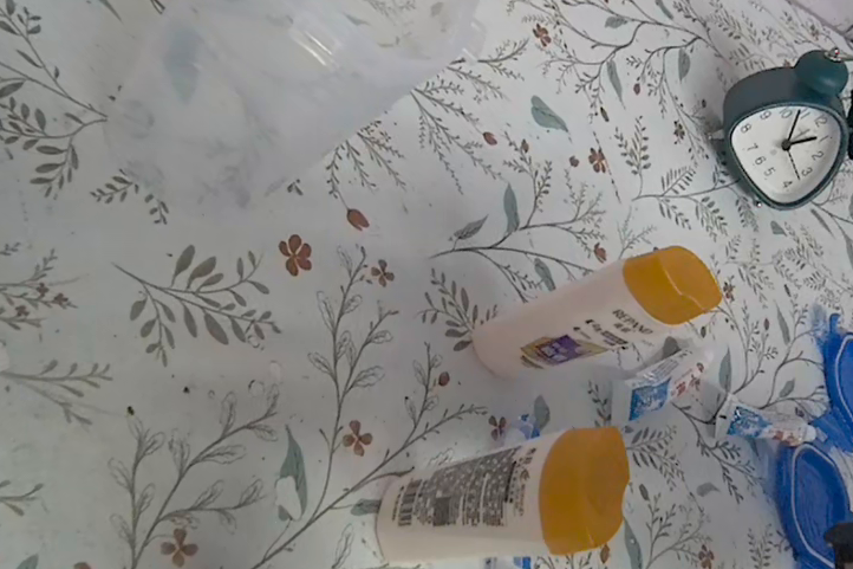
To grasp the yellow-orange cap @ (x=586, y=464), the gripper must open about 3 centimetres.
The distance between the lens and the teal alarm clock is 57 centimetres.
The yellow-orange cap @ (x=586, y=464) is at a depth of 26 centimetres.
